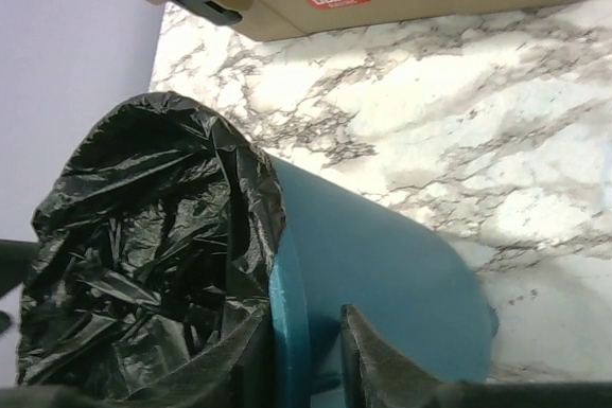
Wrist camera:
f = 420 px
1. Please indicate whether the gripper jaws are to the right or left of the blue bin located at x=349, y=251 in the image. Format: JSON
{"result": "left"}
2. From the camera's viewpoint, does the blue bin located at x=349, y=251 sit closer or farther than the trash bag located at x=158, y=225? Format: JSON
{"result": "closer"}
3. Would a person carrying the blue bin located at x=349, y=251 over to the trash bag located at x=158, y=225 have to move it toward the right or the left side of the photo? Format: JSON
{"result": "left"}
